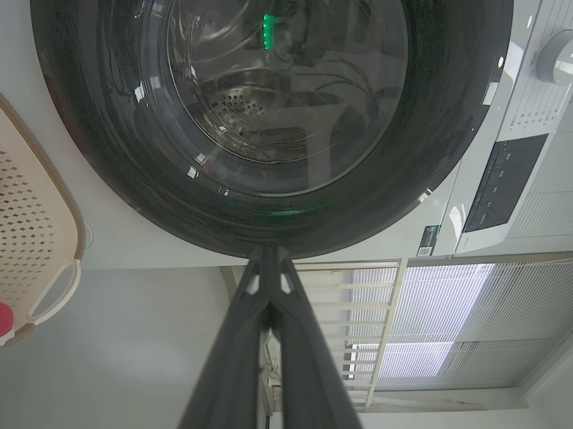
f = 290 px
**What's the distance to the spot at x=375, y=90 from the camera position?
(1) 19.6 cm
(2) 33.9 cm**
2

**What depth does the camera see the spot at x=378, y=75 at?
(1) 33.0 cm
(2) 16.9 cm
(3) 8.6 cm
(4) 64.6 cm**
1

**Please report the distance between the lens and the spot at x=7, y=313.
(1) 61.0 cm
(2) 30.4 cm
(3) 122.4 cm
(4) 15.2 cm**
2

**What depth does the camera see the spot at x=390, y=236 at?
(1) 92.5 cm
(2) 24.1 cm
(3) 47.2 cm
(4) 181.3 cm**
3

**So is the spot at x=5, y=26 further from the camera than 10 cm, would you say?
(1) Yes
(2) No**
1

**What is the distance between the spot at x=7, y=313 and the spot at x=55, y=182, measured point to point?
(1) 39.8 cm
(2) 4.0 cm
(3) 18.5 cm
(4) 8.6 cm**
3

